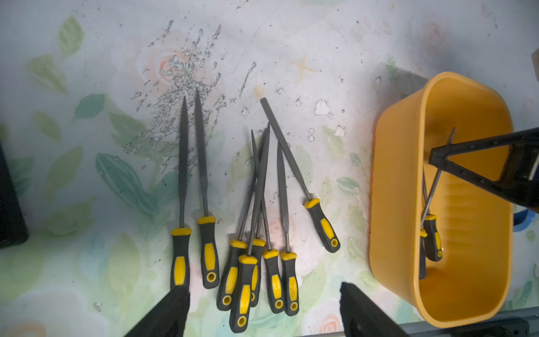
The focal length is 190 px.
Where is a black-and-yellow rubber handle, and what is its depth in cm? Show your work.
Position in the image: (322, 226)
Opposite edges: (310, 200), (335, 252)
Size in pixels = √((335 - 310)² + (252 - 200)²) = 58 px
True size ≈ 6.0 cm
Distance = focal length × true size / size in pixels = 190 × 6.0 / 58 = 19.7 cm
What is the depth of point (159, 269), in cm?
16.9
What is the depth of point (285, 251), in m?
0.206
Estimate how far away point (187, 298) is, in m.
0.092
